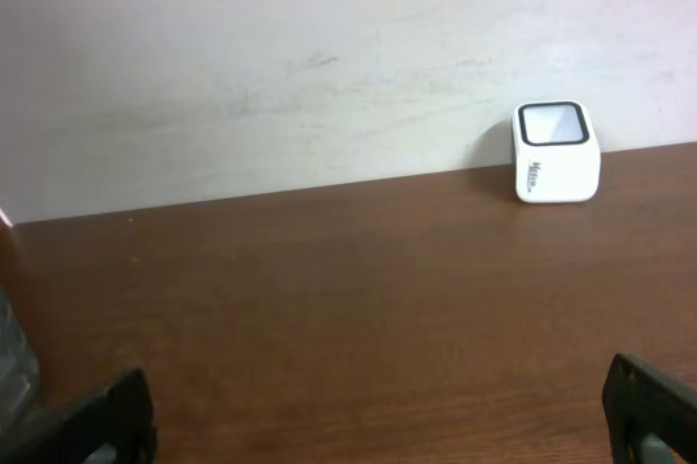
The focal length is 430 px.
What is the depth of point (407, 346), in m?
0.335
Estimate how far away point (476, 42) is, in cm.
54.3
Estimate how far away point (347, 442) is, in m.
0.270
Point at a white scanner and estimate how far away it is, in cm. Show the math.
Location: (558, 151)
Endpoints: (515, 154), (598, 150)
Apparent size = √((598 - 515)² + (154 - 150)²) = 83 px
Physical size ≈ 8.9 cm
Distance from the camera = focal length × physical size / apparent size = 430 × 8.9 / 83 = 46.1 cm
